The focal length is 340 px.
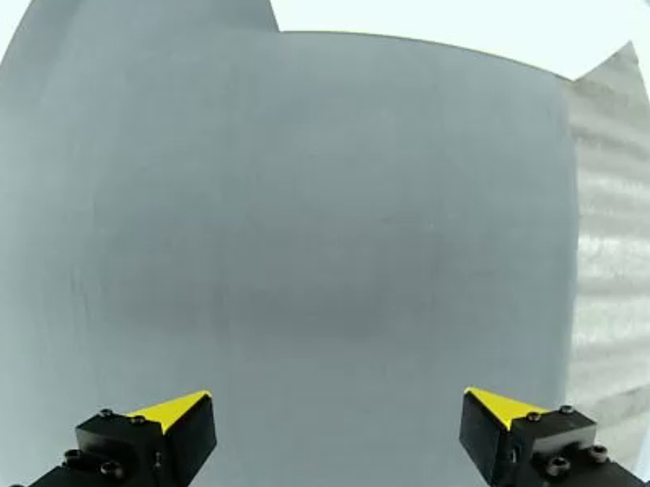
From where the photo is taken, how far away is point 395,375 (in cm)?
31.4

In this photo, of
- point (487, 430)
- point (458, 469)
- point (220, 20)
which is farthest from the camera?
point (220, 20)

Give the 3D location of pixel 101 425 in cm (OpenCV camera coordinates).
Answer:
(-5.9, 4.6, 6.7)

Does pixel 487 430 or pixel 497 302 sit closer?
pixel 487 430

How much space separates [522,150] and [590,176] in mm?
105

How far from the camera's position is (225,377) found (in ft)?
1.045

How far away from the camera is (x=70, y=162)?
1.125ft

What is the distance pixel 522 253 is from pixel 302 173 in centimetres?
24.0

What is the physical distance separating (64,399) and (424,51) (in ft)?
2.027

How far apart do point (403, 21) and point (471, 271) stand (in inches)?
10.88

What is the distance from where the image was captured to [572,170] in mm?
323

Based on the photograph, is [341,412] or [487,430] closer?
[487,430]

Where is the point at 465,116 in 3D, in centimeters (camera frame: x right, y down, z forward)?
(14.8, -13.8, 33.1)

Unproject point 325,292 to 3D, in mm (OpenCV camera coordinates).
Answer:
(0, 46, 322)

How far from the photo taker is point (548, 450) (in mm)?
56

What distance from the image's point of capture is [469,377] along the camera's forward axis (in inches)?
12.23

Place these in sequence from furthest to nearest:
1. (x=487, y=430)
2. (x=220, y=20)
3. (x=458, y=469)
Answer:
(x=220, y=20)
(x=458, y=469)
(x=487, y=430)

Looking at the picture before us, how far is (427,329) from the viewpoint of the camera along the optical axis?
31.6 cm

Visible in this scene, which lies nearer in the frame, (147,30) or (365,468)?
(365,468)

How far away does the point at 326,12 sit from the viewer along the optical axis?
12.20 inches

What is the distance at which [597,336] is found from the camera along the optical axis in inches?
12.10

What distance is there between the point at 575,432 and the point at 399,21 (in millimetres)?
386

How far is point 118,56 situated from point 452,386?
22.46 inches
